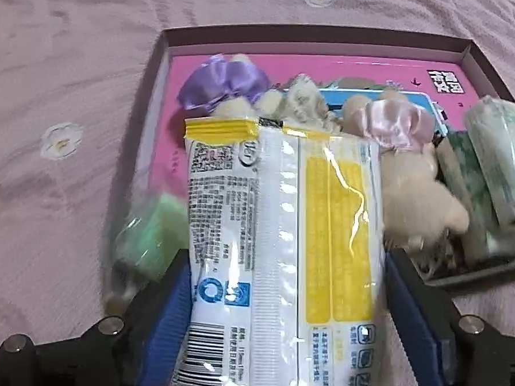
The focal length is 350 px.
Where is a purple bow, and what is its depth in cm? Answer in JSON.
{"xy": [219, 78], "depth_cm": 22.6}
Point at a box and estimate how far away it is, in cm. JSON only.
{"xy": [446, 68], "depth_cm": 32.7}
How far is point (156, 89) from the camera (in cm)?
26.0
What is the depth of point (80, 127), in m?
0.239
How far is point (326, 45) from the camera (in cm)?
31.1
